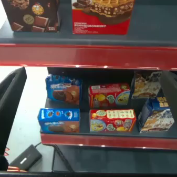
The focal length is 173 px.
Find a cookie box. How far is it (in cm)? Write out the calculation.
Pixel: (29, 7)
Edges: (4, 10), (57, 10)
Size in pixels = 57 − 4 = 53 px
Physical size ≈ 8.2 cm
Depth = focal length × physical size ÷ size in pixels = 173 × 8.2 ÷ 53 = 26.8 cm
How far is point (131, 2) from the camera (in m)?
0.25
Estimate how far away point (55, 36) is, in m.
0.28
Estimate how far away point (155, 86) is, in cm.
60.0
